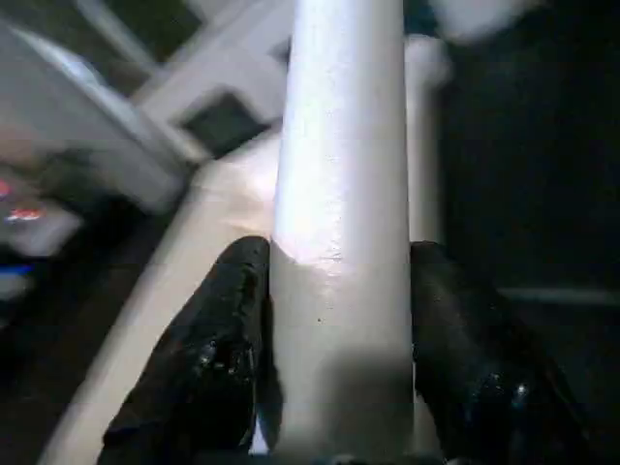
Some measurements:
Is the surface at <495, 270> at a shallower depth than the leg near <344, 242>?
no
